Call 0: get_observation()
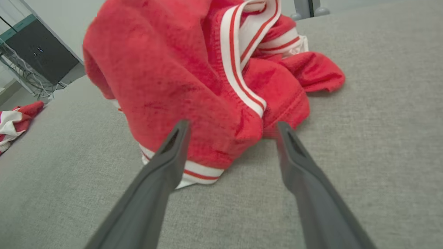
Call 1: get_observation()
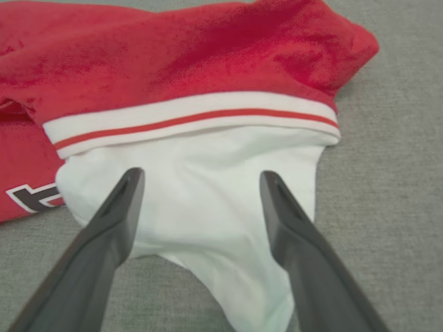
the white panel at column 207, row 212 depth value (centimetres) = 13.0
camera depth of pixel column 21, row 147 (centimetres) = 15.1
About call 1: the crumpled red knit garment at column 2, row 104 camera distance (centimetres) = 13.9
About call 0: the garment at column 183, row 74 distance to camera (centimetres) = 13.1
